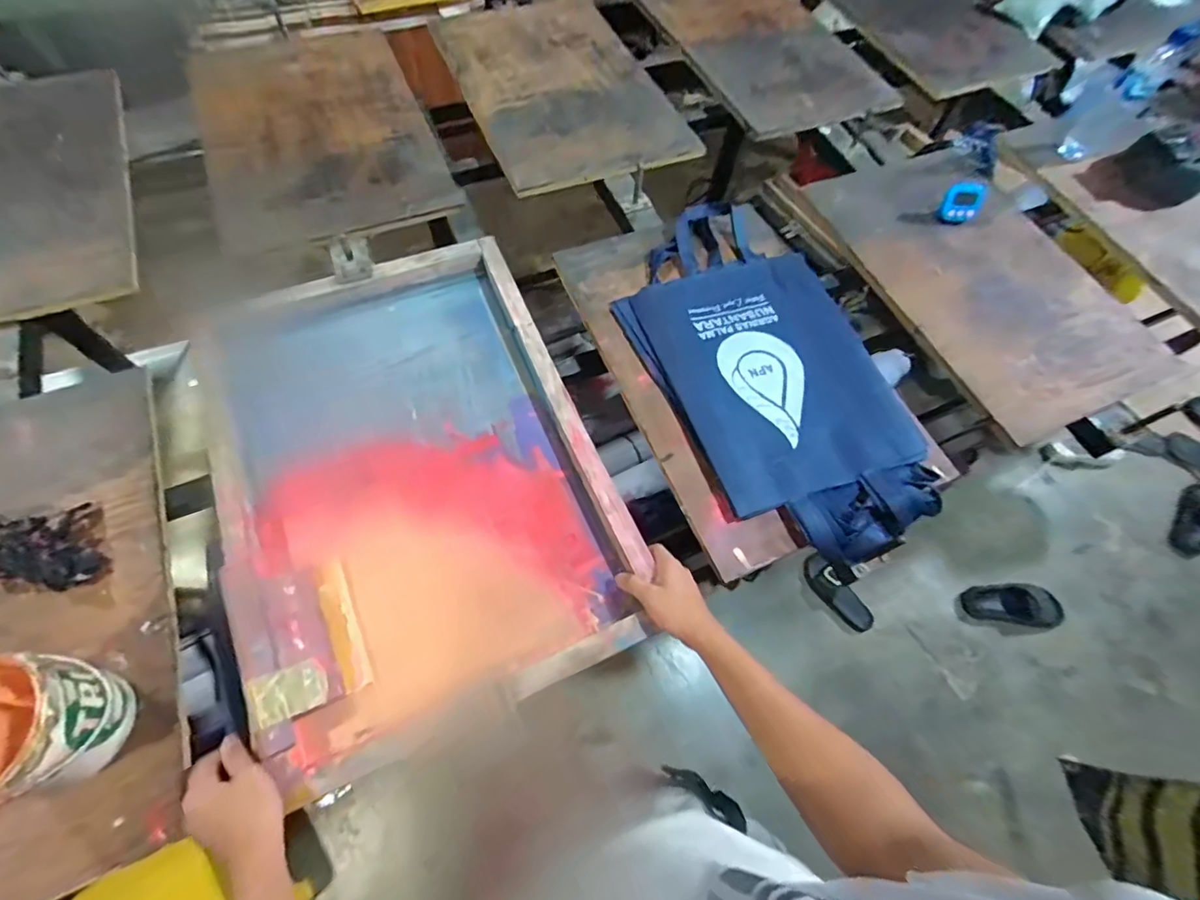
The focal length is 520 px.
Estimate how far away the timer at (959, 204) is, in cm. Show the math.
Opposite edges: (937, 219), (986, 184)
True size: about 11.1 cm
Apparent size = sqrt((986 - 937)^2 + (219 - 184)^2) = 60 px
Distance = focal length * true size / apparent size = 520 * 11.1 / 60 = 96.2 cm
